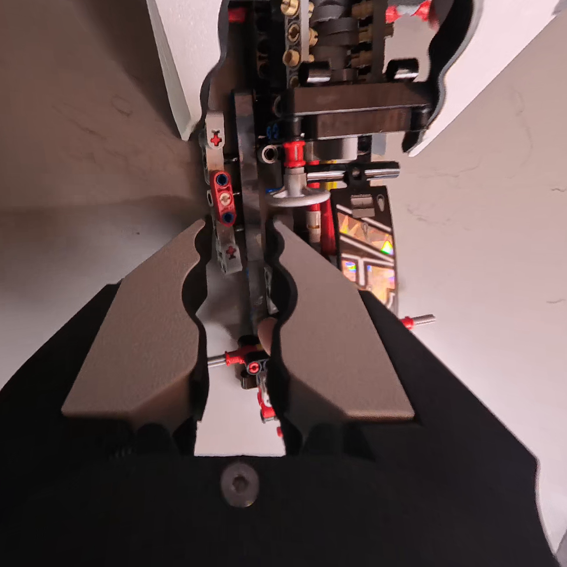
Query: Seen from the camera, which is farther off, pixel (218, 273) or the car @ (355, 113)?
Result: pixel (218, 273)
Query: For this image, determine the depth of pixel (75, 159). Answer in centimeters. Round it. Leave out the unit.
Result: 13
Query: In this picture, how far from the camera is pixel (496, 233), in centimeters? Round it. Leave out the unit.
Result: 22
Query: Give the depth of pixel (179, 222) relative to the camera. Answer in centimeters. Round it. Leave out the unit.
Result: 15
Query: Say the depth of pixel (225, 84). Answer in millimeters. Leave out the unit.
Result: 136
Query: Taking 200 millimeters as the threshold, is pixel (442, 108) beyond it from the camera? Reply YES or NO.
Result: NO
